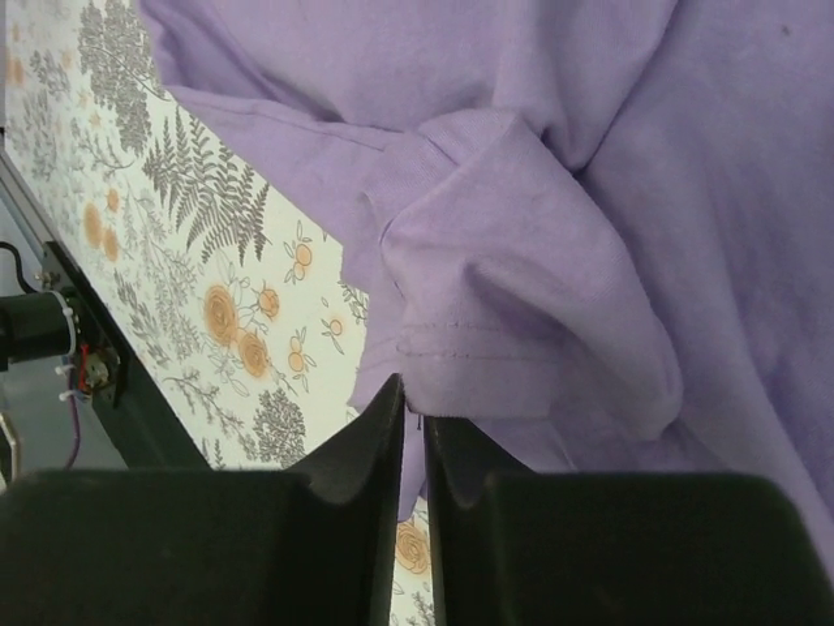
In the gripper's forward direction, the gap from the tips to the cloth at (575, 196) measures 17 mm.
The side of the gripper that the cloth is on is the right.
